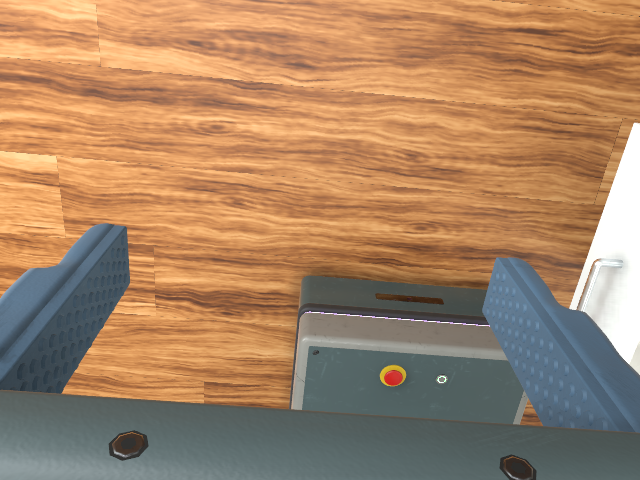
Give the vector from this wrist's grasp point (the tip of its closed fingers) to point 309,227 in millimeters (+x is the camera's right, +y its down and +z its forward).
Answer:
(-20, -36, 956)

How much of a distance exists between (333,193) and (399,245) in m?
0.19

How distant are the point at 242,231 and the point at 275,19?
1.390 ft

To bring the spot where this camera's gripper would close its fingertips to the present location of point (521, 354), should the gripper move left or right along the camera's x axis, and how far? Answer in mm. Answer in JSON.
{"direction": "right", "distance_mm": 55}

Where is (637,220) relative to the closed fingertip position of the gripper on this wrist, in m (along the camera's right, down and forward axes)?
(0.366, -0.032, 0.443)

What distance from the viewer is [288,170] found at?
106.6cm

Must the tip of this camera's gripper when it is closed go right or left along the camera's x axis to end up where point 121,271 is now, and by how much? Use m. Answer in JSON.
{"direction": "left", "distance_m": 0.056}

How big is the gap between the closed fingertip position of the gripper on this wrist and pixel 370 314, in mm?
867

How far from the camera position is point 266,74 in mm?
987

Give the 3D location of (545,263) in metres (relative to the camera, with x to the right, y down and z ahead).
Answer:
(0.495, 0.052, 1.162)

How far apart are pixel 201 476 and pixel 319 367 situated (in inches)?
35.91

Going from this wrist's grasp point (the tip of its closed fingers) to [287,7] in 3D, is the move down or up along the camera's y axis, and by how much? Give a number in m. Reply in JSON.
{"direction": "up", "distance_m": 0.421}

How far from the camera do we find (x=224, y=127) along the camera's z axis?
102.8cm

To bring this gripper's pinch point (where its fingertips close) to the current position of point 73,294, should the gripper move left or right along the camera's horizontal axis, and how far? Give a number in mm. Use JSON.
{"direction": "left", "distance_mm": 54}

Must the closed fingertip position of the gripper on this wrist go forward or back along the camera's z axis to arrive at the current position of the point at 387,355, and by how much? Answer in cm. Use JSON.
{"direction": "forward", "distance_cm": 78.0}

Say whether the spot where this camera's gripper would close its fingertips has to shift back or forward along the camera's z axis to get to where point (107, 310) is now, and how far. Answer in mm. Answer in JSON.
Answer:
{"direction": "back", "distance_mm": 20}

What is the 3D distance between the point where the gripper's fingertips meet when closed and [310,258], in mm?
988

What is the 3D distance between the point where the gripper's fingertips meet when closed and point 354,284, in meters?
0.95

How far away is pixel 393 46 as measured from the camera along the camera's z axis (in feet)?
3.18

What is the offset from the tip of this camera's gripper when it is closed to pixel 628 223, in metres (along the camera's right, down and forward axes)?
(0.365, -0.029, 0.459)
